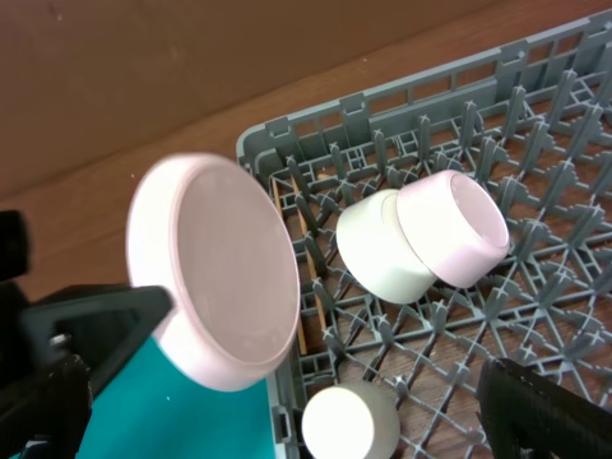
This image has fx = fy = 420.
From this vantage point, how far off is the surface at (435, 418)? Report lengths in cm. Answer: Looks like 40.8 cm.
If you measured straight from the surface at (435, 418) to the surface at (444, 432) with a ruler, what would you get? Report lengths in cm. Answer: That's roughly 1.5 cm.
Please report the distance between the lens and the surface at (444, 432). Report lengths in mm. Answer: It's 406 mm away.
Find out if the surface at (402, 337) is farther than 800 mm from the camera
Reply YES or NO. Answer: NO.
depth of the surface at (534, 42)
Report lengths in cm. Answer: Close to 47.5 cm.
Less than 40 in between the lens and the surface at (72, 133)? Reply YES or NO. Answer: YES.
